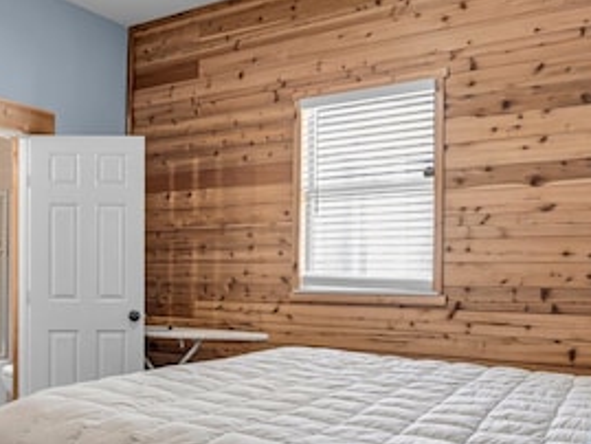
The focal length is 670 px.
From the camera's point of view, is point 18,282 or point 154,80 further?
point 154,80

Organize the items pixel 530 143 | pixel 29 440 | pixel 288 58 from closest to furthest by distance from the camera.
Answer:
pixel 29 440
pixel 530 143
pixel 288 58

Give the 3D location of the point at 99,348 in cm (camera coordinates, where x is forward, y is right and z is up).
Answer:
(416, -129, -83)

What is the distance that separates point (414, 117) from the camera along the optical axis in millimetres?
4119

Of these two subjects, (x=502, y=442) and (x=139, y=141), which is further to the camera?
(x=139, y=141)

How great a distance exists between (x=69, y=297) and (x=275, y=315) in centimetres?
136

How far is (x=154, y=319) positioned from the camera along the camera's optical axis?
4792mm

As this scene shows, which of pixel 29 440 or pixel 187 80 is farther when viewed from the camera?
pixel 187 80

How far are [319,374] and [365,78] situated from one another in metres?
2.21

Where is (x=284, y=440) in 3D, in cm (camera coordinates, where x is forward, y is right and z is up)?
(152, -3, -51)

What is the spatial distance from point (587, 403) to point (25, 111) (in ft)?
11.2

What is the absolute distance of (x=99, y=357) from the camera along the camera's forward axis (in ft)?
13.6

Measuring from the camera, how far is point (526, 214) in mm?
3751

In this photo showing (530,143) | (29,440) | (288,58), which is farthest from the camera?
(288,58)

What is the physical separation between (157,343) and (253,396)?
285cm

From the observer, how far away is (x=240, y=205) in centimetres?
458

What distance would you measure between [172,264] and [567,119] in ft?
8.53

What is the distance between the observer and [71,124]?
4453 millimetres

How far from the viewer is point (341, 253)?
4.28m

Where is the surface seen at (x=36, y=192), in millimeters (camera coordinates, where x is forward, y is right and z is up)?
(4122, -1682, 196)

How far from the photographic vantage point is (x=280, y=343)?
14.2ft

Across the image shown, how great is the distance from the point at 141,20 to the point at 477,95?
2476 millimetres

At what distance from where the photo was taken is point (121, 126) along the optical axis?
495 centimetres
